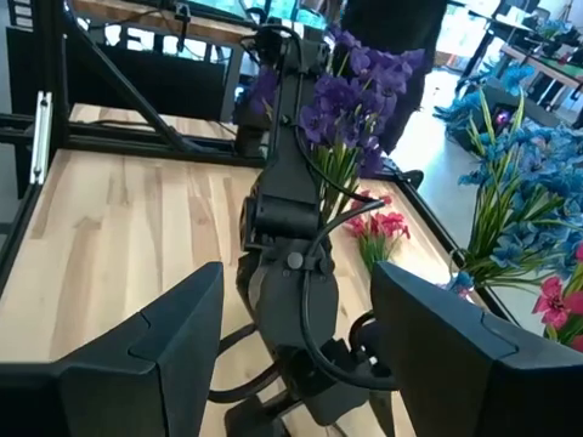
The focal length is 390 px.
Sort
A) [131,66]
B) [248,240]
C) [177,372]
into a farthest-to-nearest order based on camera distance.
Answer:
[131,66] > [248,240] > [177,372]

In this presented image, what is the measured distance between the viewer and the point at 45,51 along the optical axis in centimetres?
58.8

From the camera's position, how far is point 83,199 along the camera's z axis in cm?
61.6

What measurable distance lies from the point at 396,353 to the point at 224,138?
0.84 m

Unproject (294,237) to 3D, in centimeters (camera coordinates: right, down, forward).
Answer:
(0.2, 1.7, 36.6)

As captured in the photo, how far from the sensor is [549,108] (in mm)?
3507

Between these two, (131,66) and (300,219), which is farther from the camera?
(131,66)

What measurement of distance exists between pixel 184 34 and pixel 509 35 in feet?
11.06

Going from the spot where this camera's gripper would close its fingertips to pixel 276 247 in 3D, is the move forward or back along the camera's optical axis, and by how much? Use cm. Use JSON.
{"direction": "forward", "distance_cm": 23.0}

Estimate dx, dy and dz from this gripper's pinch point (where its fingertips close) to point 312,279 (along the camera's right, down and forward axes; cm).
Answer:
(1.1, 2.7, 18.3)

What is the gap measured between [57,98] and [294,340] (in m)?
0.61

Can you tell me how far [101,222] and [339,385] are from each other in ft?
1.47

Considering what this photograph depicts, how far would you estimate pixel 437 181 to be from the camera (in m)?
3.09

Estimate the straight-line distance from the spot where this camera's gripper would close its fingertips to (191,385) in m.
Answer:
0.04

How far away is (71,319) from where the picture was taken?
0.45 meters

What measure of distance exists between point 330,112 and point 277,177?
0.08 metres

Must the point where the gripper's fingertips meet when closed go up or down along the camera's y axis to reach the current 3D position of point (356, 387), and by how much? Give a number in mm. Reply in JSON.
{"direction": "down", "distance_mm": 111}

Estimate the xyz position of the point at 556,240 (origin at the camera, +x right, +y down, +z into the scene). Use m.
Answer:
(0.255, 0.022, 0.392)

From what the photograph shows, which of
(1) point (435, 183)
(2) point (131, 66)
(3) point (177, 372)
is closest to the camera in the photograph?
(3) point (177, 372)

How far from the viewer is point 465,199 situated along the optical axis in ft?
9.76

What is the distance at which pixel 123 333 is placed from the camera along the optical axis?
0.07m

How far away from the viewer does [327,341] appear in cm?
31.0

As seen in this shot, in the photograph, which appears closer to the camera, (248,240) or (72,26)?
(248,240)

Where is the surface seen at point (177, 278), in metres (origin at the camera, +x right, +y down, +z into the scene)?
(-0.160, 0.085, 0.549)

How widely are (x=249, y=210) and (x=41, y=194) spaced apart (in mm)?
421

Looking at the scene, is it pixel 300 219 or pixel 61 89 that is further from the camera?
pixel 61 89

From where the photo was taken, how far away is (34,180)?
60.8cm
